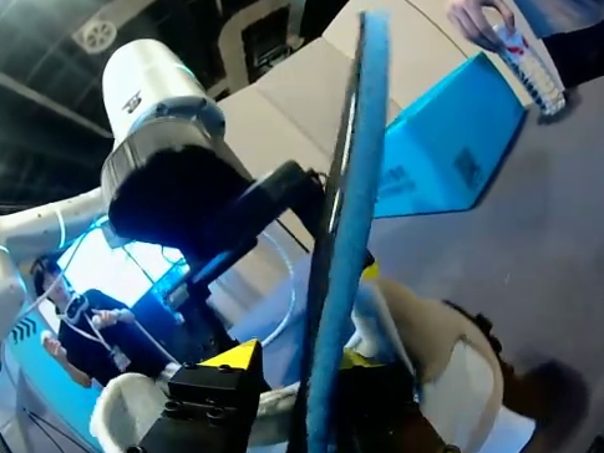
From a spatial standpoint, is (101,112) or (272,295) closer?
(272,295)

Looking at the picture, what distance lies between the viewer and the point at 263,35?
4.284 m

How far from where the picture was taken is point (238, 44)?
13.635 ft

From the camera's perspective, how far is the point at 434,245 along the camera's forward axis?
30.6cm

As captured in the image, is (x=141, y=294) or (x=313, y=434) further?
(x=141, y=294)

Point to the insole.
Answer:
(344,250)

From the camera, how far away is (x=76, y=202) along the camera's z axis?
45.2 centimetres

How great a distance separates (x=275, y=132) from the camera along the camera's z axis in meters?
1.906

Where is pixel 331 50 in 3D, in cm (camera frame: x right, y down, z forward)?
(28.0, -159.4, 196.9)

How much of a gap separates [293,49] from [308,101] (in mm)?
4056

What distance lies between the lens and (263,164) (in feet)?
5.945

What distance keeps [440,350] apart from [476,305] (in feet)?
0.474

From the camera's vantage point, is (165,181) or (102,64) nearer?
(165,181)

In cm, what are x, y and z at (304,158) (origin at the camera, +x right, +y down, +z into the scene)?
(2.1, -51.3, 193.5)

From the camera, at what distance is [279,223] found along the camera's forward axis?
5.862 ft

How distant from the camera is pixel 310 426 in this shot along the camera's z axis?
0.065 meters

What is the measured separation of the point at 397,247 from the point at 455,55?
1.962 m

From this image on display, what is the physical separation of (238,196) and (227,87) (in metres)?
5.796
